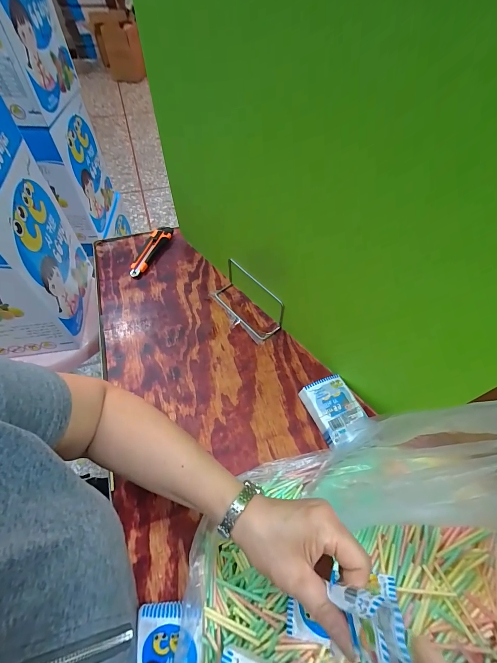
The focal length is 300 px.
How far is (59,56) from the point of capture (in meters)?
0.86

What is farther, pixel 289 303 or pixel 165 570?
pixel 289 303

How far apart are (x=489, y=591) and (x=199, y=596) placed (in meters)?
0.29

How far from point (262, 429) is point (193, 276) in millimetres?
352

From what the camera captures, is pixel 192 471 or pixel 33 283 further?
pixel 33 283

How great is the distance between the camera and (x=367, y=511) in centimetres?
30.8

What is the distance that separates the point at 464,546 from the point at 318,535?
0.656 ft

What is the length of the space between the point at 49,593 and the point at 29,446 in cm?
8.7

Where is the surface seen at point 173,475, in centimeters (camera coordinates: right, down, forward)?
(-7.1, 13.8, 28.6)

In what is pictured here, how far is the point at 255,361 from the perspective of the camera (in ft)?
1.74

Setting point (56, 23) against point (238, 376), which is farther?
point (56, 23)

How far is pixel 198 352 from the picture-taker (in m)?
0.54

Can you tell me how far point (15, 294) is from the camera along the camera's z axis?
0.59 meters

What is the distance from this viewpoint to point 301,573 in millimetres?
227

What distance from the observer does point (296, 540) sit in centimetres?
23.1

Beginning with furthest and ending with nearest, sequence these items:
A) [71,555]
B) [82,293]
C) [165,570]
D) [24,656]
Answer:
[82,293] → [165,570] → [71,555] → [24,656]

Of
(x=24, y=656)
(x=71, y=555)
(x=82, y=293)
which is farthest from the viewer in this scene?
(x=82, y=293)

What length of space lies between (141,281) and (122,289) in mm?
40

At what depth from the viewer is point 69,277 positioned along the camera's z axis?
2.389 feet

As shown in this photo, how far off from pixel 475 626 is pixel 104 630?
0.33 meters

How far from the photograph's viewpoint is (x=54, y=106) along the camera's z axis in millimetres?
800

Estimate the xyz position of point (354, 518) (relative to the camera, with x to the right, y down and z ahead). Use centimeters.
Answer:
(11.0, 19.4, 31.0)

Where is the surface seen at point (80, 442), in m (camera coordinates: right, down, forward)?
(-0.173, 0.114, 0.307)
